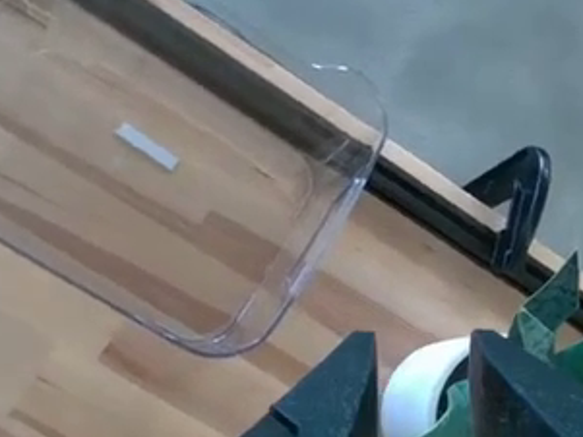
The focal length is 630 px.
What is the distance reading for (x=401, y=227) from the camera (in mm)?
435

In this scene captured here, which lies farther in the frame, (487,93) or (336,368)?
(487,93)

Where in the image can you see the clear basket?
(109, 153)

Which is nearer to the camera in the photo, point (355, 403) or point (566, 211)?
point (355, 403)

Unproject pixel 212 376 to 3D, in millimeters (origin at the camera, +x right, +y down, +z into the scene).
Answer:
(-47, 96, 383)

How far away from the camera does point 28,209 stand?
389 mm

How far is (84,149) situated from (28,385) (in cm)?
14.3

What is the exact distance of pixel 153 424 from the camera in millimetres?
370

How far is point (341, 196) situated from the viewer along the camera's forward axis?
0.37 m

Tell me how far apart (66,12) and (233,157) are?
13.9 cm

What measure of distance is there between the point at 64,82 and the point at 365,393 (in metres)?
0.38

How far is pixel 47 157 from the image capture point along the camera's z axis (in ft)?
1.31

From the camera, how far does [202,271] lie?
39.9cm

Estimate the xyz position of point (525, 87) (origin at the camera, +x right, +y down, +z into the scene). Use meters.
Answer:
(0.597, -0.333, 1.548)

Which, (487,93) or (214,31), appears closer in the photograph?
(214,31)

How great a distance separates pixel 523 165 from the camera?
0.44m

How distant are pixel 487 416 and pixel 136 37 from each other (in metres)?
0.39

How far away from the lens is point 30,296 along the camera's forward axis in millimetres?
376
